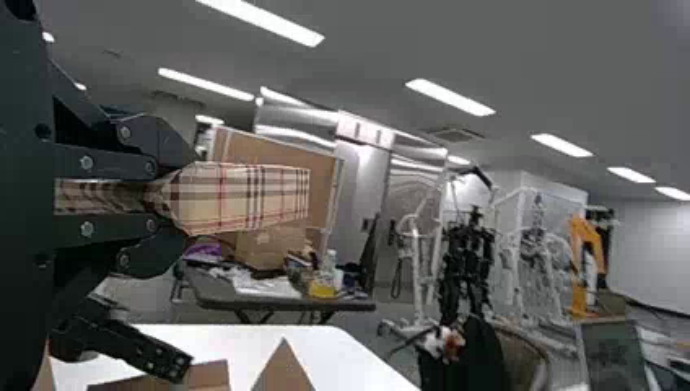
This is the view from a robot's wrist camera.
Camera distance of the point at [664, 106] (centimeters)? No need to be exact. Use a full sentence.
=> The point at [664, 106] has a depth from the camera of 361 cm.
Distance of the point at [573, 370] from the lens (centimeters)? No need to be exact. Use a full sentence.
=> Looking through the camera, the point at [573, 370] is about 337 cm away.
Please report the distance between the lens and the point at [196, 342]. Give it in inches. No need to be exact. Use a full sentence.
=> From the lens, the point at [196, 342] is about 29 in away.
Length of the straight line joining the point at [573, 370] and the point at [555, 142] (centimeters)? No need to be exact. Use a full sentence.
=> The actual distance between the point at [573, 370] and the point at [555, 142] is close to 317 cm.
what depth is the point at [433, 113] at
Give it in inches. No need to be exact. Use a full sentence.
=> The point at [433, 113] appears at a camera distance of 195 in.
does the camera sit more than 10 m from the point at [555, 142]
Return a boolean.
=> false
